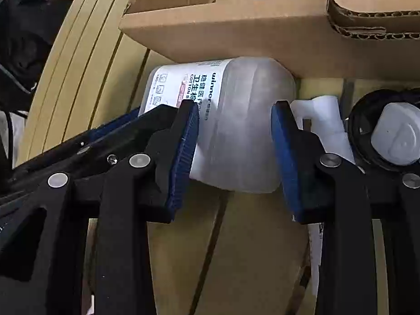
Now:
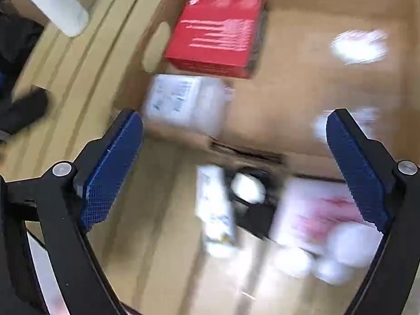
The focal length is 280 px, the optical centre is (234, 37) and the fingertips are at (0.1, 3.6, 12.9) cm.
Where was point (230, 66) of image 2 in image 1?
out of view
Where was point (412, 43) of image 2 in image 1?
out of view
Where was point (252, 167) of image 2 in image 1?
[401, 86]
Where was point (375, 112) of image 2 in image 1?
out of view
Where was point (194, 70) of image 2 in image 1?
out of view
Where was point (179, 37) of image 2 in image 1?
out of view
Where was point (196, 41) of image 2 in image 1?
out of view
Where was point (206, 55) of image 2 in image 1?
out of view
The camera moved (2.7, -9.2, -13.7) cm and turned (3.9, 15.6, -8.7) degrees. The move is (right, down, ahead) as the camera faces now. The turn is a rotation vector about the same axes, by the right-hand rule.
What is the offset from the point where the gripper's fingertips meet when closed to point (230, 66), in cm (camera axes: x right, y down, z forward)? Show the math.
Same point in image 1: out of view, so can't triangulate
Depth ≈ 30.7 cm
Right of the camera = (x − centre x) × depth ÷ focal length = (230 − 234) × 30.7 ÷ 280 = -0.4 cm
Down from the camera = (y − centre y) × depth ÷ focal length = (66 − 37) × 30.7 ÷ 280 = 3.2 cm
From the fingertips = (right, down, depth) − fingertips = (-0.4, 3.2, 30.7) − (0.1, 3.6, 12.9) = (-0.5, -0.4, 17.8) cm
Would closing now pinch that exact spot? no
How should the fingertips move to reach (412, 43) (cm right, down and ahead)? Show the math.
Same point in image 1: out of view, so can't triangulate
Depth ≈ 27.3 cm
Right of the camera ≈ 20.3 cm
Down from the camera ≈ 0.7 cm
From the fingertips = (right, down, depth) − fingertips = (20.3, 0.7, 27.3) − (0.1, 3.6, 12.9) = (20.2, -2.9, 14.4) cm
Would closing now pinch that exact spot? no
